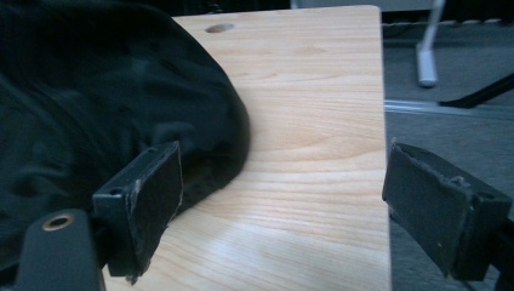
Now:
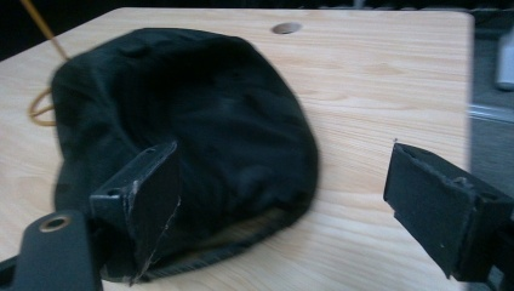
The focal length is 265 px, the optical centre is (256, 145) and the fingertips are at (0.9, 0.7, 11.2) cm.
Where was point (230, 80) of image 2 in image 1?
[148, 50]
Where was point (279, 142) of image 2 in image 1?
[203, 102]
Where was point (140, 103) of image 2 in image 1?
[31, 57]
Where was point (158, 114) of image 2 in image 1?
[58, 72]
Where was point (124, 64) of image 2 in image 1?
[4, 10]
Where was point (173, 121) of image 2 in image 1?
[79, 82]
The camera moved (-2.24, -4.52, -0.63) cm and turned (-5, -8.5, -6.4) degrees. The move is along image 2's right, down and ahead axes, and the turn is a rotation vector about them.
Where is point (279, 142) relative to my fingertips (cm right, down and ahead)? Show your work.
Match in image 1: (203, 102)
Lens distortion: small
Corrected for the turn = (203, 102) rotated by (5, 8.5, 6.4) degrees = (249, 75)
Shift in y = 75 − 142 = -67 px
Pixels from centre = 75 − 145 = -70 px
Depth = (focal length × move down − pixels from centre × move ahead) / shift = (265 × (-4.52) − (-70) × (-0.63)) / (-67) = (-1197.8 − 44.1) / (-67) = -1241.9 / (-67) = 18.5 cm
Right of the camera = (x − centre x) × depth / focal length = (279 − 256) × 18.5 / 265 = 1.6 cm
Down from the camera = (y − centre y) × depth / focal length = (142 − 145) × 18.5 / 265 = -0.2 cm
Offset = (right, down, depth) − fingertips = (1.6, -0.2, 18.5) − (0.9, 0.7, 11.2) = (0.7, -0.9, 7.3) cm
Between the fingers? no
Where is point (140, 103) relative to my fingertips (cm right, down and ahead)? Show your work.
Match in image 1: (31, 57)
Lens distortion: small
Corrected for the turn = (31, 57) rotated by (5, 8.5, 6.4) degrees = (96, 20)
Shift in y = 20 − 103 = -83 px
Pixels from centre = 20 − 145 = -125 px
Depth = (focal length × move down − pixels from centre × move ahead) / shift = (265 × (-4.52) − (-125) × (-0.63)) / (-83) = (-1197.8 − 78.75) / (-83) = -1276.55 / (-83) = 15.4 cm
Right of the camera = (x − centre x) × depth / focal length = (140 − 256) × 15.4 / 265 = -6.7 cm
Down from the camera = (y − centre y) × depth / focal length = (103 − 145) × 15.4 / 265 = -2.4 cm
Offset = (right, down, depth) − fingertips = (-6.7, -2.4, 15.4) − (0.9, 0.7, 11.2) = (-7.6, -3.1, 4.2) cm
Between the fingers? no
